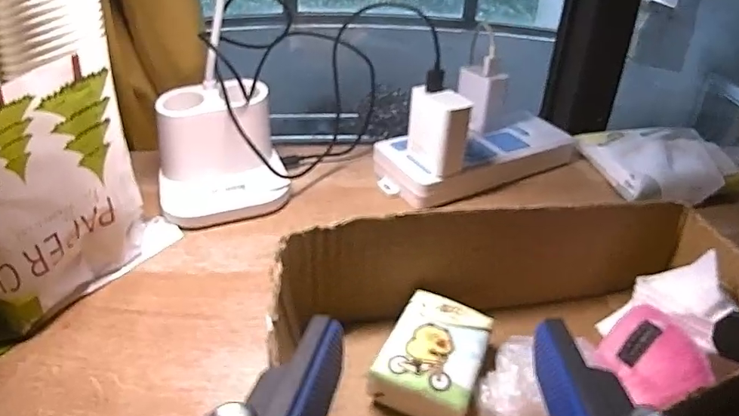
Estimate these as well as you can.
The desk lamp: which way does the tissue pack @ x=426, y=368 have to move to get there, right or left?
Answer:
left
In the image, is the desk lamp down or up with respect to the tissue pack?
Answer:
up
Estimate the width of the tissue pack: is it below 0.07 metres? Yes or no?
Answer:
yes
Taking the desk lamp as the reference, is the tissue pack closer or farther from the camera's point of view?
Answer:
closer
